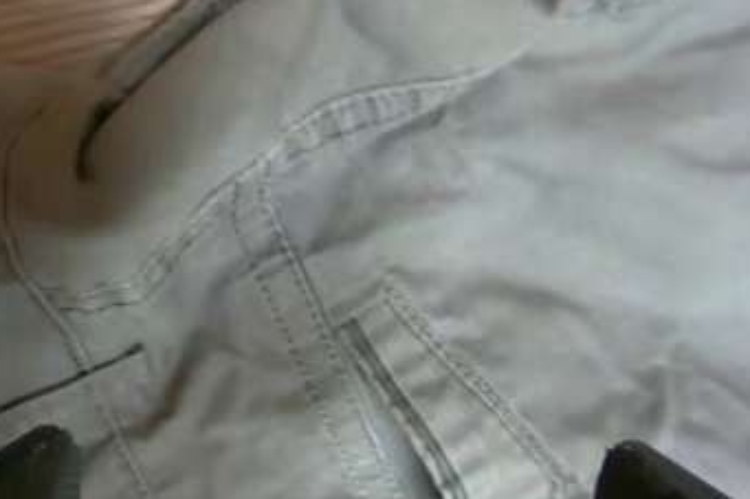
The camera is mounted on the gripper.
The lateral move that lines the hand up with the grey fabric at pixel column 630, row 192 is 0.084 m to the right.
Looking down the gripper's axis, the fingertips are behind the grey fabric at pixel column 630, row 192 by 0.118 m.
